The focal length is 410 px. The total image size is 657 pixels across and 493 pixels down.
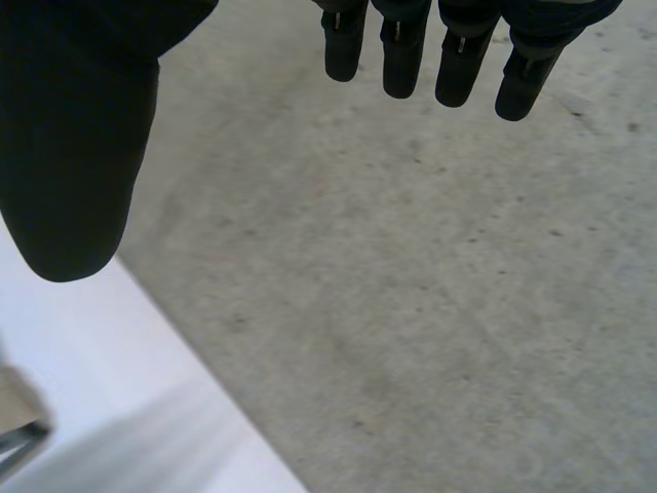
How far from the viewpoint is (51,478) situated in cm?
27.4

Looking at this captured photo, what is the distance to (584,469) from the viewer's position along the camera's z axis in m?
0.463

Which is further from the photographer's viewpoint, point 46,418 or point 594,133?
point 594,133

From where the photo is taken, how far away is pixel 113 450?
0.330 m

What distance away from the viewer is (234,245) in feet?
1.750

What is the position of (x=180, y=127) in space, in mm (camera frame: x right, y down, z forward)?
(-198, -158, 552)

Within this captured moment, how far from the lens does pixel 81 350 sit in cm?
38.7

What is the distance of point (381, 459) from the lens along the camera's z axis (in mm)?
495

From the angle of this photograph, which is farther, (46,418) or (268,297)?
(268,297)

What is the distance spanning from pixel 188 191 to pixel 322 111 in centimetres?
20.9

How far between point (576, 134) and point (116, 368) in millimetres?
580

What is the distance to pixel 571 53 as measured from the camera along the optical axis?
19.16 inches

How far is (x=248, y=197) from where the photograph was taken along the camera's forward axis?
53.4 cm

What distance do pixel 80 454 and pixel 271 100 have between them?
0.435 meters

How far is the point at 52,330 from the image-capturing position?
378 mm

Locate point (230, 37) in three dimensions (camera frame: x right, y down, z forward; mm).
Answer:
(-129, -280, 548)

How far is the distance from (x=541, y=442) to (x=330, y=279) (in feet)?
1.030

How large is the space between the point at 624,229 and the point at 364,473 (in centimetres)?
42.8

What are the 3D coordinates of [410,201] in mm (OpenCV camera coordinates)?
(106, -51, 505)

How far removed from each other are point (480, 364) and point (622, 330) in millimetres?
165
